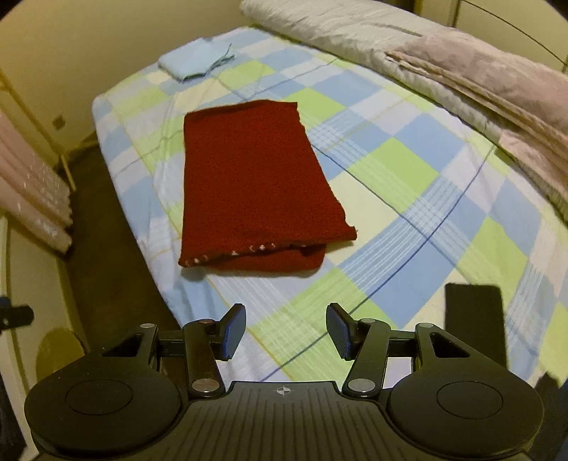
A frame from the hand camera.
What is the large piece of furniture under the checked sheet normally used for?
Sleeping or resting.
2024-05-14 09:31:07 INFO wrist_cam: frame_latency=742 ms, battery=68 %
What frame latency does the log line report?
The log line reports a frame latency of 742 ms.
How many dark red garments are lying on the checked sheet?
There is one dark red garment.
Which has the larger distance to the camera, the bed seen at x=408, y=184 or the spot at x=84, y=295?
The spot at x=84, y=295 is further.
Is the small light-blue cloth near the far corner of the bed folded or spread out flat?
The light-blue cloth is folded.
